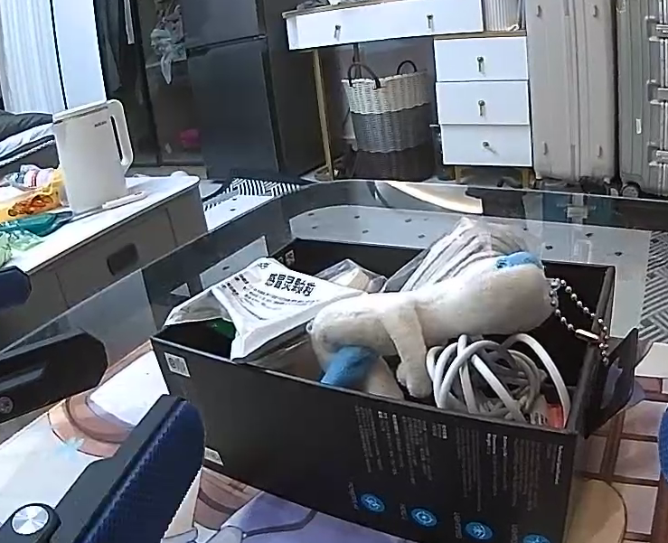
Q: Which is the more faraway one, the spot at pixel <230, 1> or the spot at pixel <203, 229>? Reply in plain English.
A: The spot at pixel <230, 1> sits farther back.
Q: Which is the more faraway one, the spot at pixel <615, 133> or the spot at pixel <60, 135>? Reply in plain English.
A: The spot at pixel <615, 133> sits farther back.
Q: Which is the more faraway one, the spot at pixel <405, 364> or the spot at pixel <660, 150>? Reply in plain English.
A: The spot at pixel <660, 150> sits farther back.
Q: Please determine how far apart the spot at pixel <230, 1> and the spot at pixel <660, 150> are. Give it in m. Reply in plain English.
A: They're about 1.83 metres apart.
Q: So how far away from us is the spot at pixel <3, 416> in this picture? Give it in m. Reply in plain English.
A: 0.14 metres.
